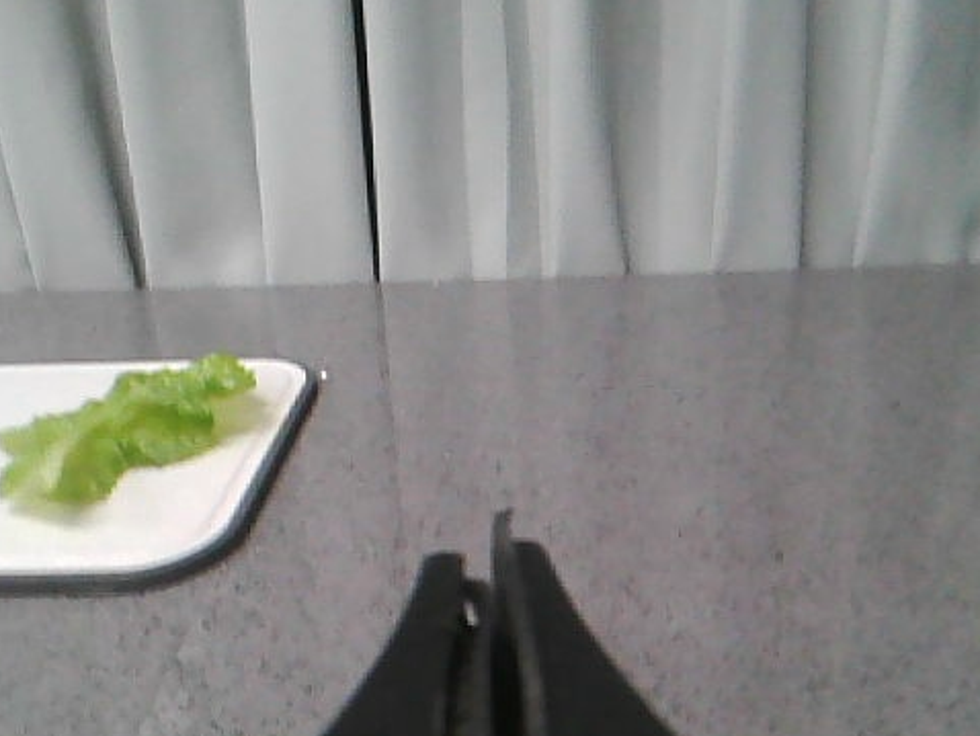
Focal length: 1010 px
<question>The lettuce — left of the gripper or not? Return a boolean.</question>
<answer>True</answer>
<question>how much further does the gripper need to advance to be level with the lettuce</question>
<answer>Approximately 38 cm.</answer>
